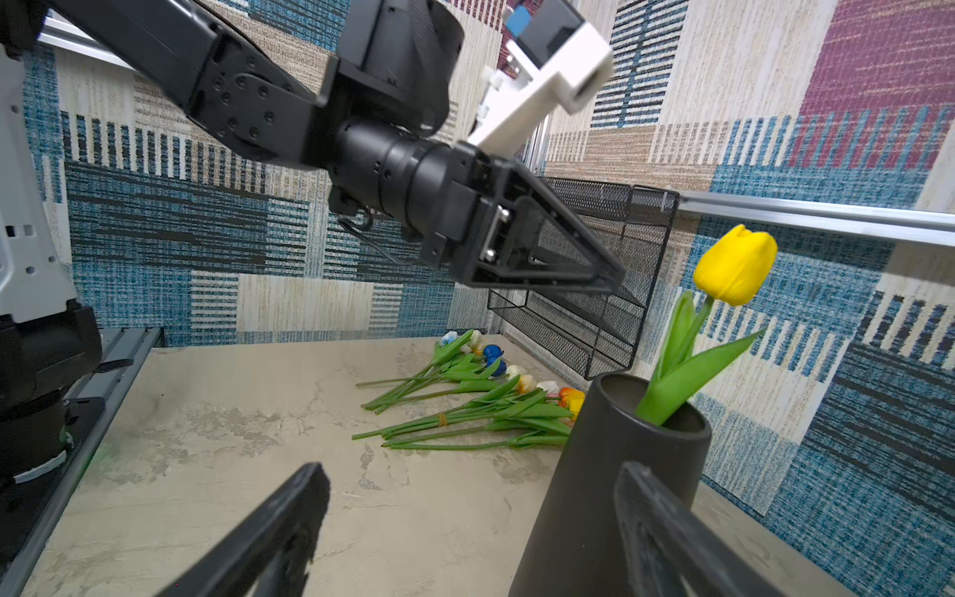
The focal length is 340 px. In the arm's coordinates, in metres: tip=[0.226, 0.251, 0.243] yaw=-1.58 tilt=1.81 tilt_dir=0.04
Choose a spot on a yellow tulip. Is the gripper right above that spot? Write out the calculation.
Yellow tulip: at (734, 266)
Where the gripper would land: below the picture
Error right in the picture: about 0.145 m
Error up in the picture: about 0.113 m
Picture right, in the arm's axes = (cos(yaw), sin(yaw)) = (cos(-1.58), sin(-1.58)) = (-0.009, -1.000)
Picture up, in the arm's axes = (-sin(yaw), cos(yaw)) = (1.000, -0.009)
Move = error right * picture right + error up * picture up = 0.145 * (-0.009, -1.000) + 0.113 * (1.000, -0.009) = (0.112, -0.146) m
Target = tip + move = (0.226, 0.251) + (0.112, -0.146) = (0.338, 0.105) m
Length of the move = sqrt(0.112^2 + (-0.146)^2) = 0.184 m
Lined up (within 0.02 m)? 0.184 >= 0.02, so no
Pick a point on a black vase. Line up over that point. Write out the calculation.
Black vase: at (572, 562)
Where the gripper would land: below the picture
Error right in the picture: about 0.092 m
Error up in the picture: about 0.093 m
Picture right, in the arm's axes = (cos(yaw), sin(yaw)) = (cos(-1.58), sin(-1.58)) = (-0.009, -1.000)
Picture up, in the arm's axes = (-sin(yaw), cos(yaw)) = (1.000, -0.009)
Move = error right * picture right + error up * picture up = 0.092 * (-0.009, -1.000) + 0.093 * (1.000, -0.009) = (0.092, -0.093) m
Target = tip + move = (0.226, 0.251) + (0.092, -0.093) = (0.318, 0.158) m
Length of the move = sqrt(0.092^2 + (-0.093)^2) = 0.131 m
Already lined up (within 0.02 m)? 0.131 >= 0.02, so no
